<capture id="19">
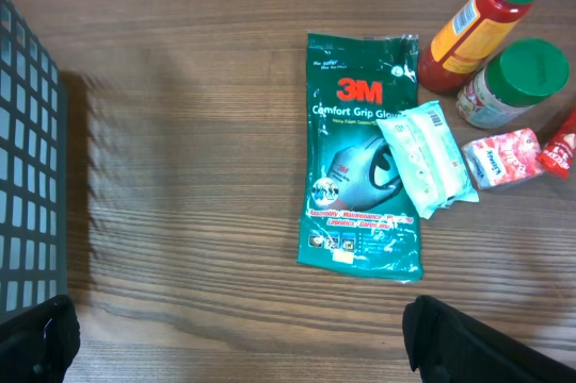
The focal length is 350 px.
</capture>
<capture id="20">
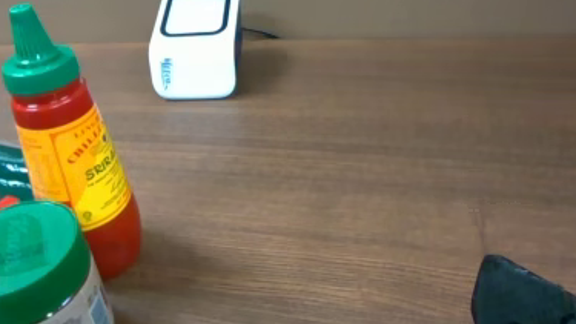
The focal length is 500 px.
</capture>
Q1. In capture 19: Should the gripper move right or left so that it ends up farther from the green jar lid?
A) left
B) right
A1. A) left

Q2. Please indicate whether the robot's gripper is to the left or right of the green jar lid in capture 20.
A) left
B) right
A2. B) right

